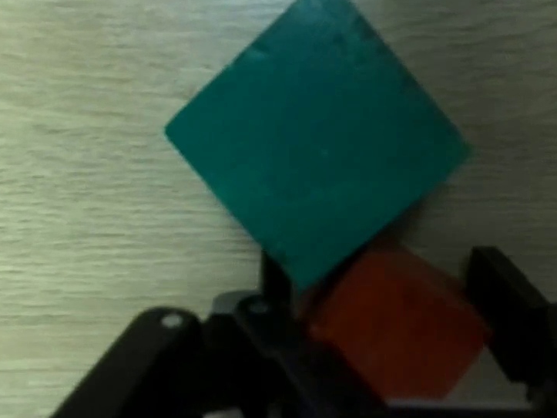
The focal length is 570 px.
**What's the minimum gripper opening that fits around the green block at pixel (317, 140)? Answer in inches. No need to be exact.**
2 in

**Camera distance of the green block at pixel (317, 140)? Answer in inches. No need to be exact.**
5 in

**I'm wondering how far the orange block at pixel (396, 318) is from the green block at pixel (317, 140). Answer in inches. No need to be exact.**
2 in

